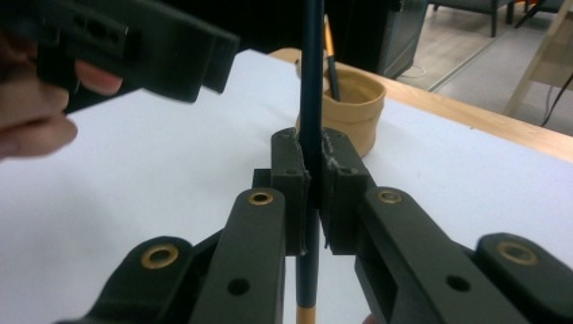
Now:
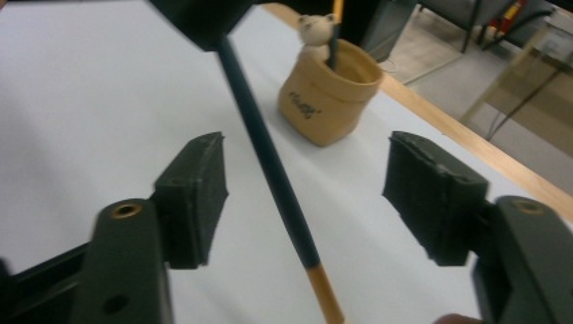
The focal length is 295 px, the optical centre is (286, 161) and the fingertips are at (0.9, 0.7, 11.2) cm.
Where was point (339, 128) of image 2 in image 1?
[359, 148]
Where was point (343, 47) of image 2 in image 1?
[343, 74]
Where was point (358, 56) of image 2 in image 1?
[359, 77]
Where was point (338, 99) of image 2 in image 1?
[346, 122]
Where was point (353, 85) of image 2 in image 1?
[356, 107]
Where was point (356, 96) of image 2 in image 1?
[363, 115]
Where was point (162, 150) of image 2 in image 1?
[209, 197]
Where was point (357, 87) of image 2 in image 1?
[361, 107]
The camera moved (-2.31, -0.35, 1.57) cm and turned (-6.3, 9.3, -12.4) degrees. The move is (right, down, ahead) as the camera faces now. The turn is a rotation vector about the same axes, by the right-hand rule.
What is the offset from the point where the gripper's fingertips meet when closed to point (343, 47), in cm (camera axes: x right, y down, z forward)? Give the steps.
In image 1: (343, 74)
Lens distortion: small
With the camera's turn undone = (343, 74) rotated by (6.3, -9.3, 12.4) degrees = (317, 50)
Parallax in x = 317 − 343 = -26 px
Pixels from centre = 317 − 286 = 31 px
Depth = (focal length × move right − pixels from centre × move ahead) ÷ parallax = (295 × (-2.31) − 31 × 1.57) ÷ (-26) = (-681.45 − 48.67) ÷ (-26) = -730.12 ÷ (-26) = 28.1 cm
Right of the camera = (x − centre x) × depth ÷ focal length = (343 − 286) × 28.1 ÷ 295 = 5.4 cm
Down from the camera = (y − centre y) × depth ÷ focal length = (47 − 161) × 28.1 ÷ 295 = -10.9 cm
Offset = (right, down, depth) − fingertips = (5.4, -10.9, 28.1) − (0.9, 0.7, 11.2) = (4.5, -11.6, 16.9) cm
Between the fingers? no
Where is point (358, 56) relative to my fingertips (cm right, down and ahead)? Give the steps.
In image 1: (359, 77)
Lens distortion: small
With the camera's turn undone = (359, 77) rotated by (6.3, -9.3, 12.4) degrees = (331, 57)
Parallax in x = 331 − 358 = -27 px
Pixels from centre = 331 − 286 = 45 px
Depth = (focal length × move right − pixels from centre × move ahead) ÷ parallax = (295 × (-2.31) − 45 × 1.57) ÷ (-27) = (-681.45 − 70.65) ÷ (-27) = -752.1 ÷ (-27) = 27.9 cm
Right of the camera ≈ 6.9 cm
Down from the camera ≈ -10.1 cm
Offset = (right, down, depth) − fingertips = (6.9, -10.1, 27.9) − (0.9, 0.7, 11.2) = (6.0, -10.8, 16.7) cm
Between the fingers? no
